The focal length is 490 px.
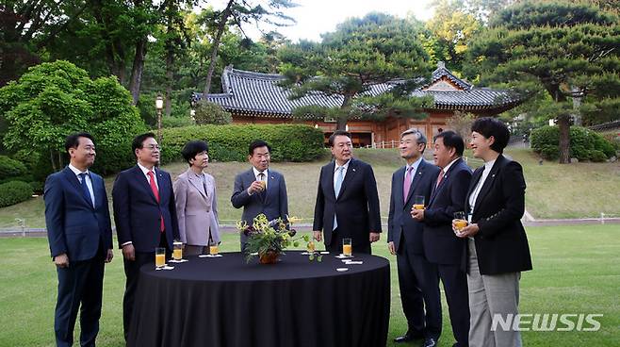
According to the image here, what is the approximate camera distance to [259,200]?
4.50 m

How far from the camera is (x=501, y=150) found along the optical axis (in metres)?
3.02

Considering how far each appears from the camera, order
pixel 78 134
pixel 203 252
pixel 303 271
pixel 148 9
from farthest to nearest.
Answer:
pixel 148 9
pixel 203 252
pixel 78 134
pixel 303 271

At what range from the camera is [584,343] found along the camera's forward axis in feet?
12.4

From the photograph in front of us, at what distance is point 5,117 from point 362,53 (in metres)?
12.2

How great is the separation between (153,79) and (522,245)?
89.4 ft

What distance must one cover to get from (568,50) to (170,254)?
18.3m

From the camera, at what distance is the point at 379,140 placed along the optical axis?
84.2 ft

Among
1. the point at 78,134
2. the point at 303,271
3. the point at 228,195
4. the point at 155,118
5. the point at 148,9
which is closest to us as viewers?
the point at 303,271

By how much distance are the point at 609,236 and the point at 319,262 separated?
1002cm

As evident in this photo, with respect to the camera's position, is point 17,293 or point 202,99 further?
point 202,99

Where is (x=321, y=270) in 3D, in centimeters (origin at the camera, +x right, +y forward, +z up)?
(8, 312, -62)

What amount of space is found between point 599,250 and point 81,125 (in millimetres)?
13846

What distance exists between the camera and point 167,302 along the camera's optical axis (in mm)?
2895

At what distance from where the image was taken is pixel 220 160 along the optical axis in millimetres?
19234

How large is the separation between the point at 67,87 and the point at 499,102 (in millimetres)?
16378

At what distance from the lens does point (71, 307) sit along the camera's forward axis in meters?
3.66

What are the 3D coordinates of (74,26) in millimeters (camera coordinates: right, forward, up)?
(-9808, 20250, 6113)

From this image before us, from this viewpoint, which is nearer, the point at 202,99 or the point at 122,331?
the point at 122,331

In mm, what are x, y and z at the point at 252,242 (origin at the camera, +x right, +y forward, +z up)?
(-393, 3348, -478)

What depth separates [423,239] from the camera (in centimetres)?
378

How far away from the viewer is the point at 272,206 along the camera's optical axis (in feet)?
14.9

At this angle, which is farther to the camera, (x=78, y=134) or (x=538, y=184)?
(x=538, y=184)
